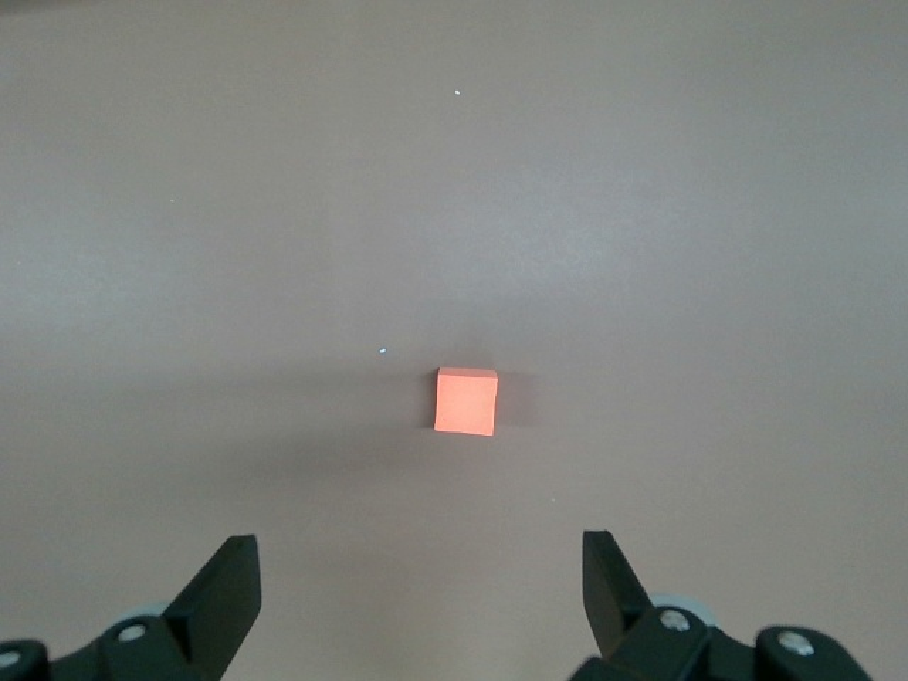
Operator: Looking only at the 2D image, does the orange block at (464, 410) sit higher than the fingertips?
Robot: Yes.
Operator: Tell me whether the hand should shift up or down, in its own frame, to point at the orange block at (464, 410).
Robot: Down.
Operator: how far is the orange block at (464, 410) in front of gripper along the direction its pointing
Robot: About 403 millimeters.
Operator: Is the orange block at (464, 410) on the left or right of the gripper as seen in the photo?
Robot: Right.
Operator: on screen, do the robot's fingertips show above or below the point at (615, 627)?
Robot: Above.
